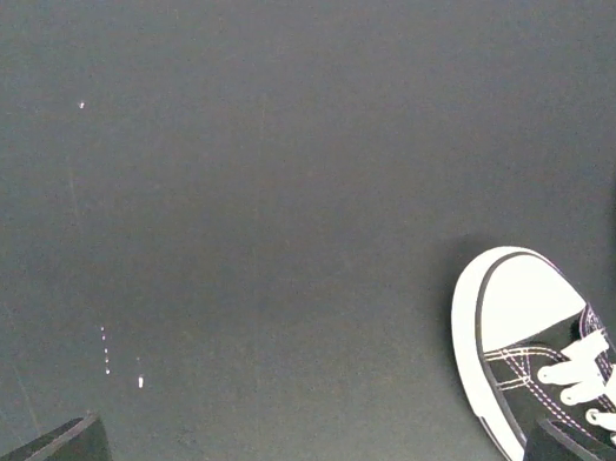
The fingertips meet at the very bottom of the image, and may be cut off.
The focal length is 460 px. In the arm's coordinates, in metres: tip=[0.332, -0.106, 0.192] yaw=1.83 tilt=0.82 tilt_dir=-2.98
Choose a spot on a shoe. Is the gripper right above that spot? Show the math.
Shoe: at (537, 358)
Going straight down, the gripper lands at: (284, 455)
Gap right in the image ≈ 0.139 m
Gap up in the image ≈ 0.052 m
Image right, in the arm's axes = (cos(yaw), sin(yaw)) = (cos(1.83), sin(1.83)) = (-0.256, 0.967)
Image up, in the arm's axes = (-sin(yaw), cos(yaw)) = (-0.967, -0.256)
Move = gap right × image right + gap up × image up = 0.139 × (-0.256, 0.967) + 0.052 × (-0.967, -0.256) = (-0.086, 0.121) m
New position = tip + move = (0.332, -0.106) + (-0.086, 0.121) = (0.246, 0.015) m
Length of the move = √((-0.086)² + 0.121²) = 0.148 m
Lined up (within 0.02 m)? 0.148 ≥ 0.02, so no
